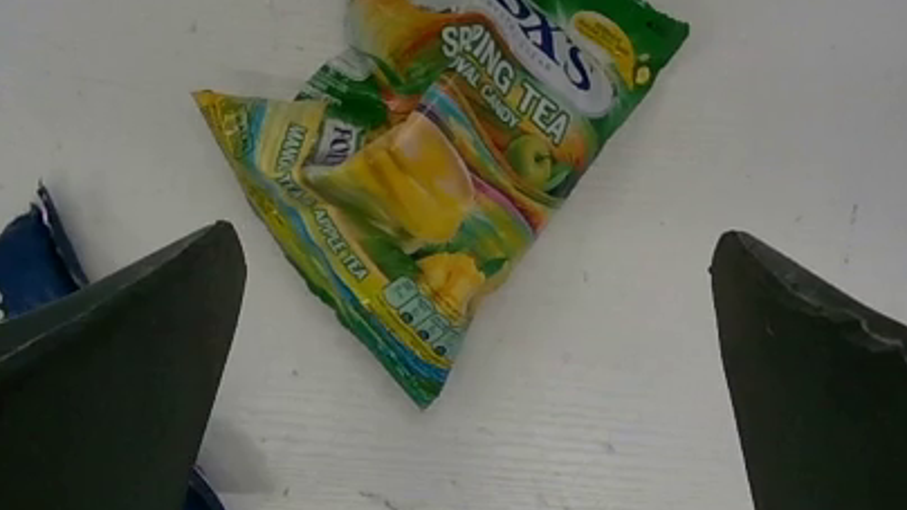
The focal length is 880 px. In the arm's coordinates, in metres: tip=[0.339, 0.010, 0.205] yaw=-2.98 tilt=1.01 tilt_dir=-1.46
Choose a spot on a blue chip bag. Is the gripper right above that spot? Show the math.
Blue chip bag: at (30, 268)
Spot straight below the gripper: (458, 252)
Error right in the image ≈ -0.144 m
Error up in the image ≈ -0.007 m
Image right, in the arm's axes = (cos(yaw), sin(yaw)) = (cos(-2.98), sin(-2.98)) = (-0.987, -0.161)
Image up, in the arm's axes = (-sin(yaw), cos(yaw)) = (0.161, -0.987)
Move = error right * image right + error up * image up = -0.144 * (-0.987, -0.161) + (-0.007) * (0.161, -0.987) = (0.141, 0.030) m
New position = tip + move = (0.339, 0.010) + (0.141, 0.030) = (0.480, 0.040) m
Length of the move = sqrt(0.141^2 + 0.030^2) = 0.144 m
Lined up (within 0.02 m)? 0.144 >= 0.02, so no
